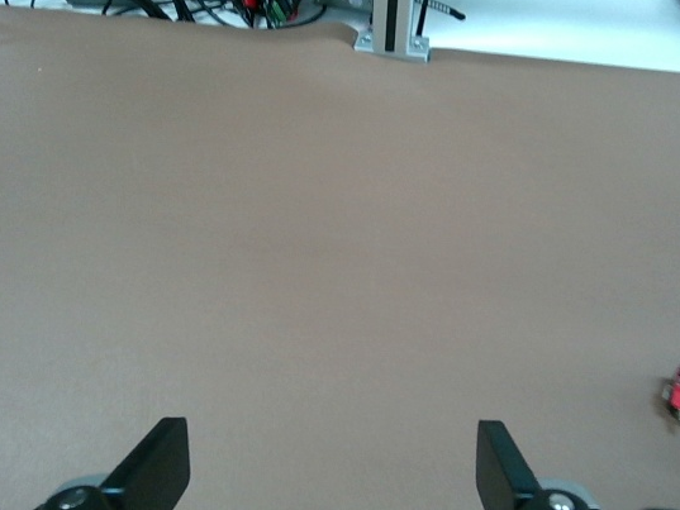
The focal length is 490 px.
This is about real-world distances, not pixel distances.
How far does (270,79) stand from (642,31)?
45.9 centimetres

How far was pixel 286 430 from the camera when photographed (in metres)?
0.281

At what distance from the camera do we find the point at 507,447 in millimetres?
127

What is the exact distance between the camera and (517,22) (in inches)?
23.57

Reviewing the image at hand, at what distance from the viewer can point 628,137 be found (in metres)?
0.441

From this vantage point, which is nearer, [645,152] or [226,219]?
[226,219]

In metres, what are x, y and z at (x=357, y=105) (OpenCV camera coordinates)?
(0.017, -0.144, 0.476)

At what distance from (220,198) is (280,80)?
173 millimetres

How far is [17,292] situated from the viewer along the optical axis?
1.135 feet

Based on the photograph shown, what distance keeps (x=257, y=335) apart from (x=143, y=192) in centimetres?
17.1

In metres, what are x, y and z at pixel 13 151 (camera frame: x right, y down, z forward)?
(-0.286, -0.091, 0.443)

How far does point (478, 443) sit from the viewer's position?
0.472ft

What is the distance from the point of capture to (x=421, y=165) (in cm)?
42.1

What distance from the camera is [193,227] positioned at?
0.381m

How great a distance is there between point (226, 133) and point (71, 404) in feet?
0.851

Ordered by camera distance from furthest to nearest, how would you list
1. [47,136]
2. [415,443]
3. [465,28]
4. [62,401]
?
[465,28] > [47,136] > [62,401] > [415,443]

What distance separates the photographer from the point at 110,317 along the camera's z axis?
33.2 cm

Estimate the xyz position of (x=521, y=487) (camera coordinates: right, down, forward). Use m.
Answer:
(0.042, 0.055, 0.112)

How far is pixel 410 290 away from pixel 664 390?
168mm

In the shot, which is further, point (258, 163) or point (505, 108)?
point (505, 108)

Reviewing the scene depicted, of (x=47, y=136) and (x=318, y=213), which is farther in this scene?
(x=47, y=136)

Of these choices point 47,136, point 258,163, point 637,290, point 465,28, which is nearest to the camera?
point 637,290

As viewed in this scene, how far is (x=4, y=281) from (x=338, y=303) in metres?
0.236
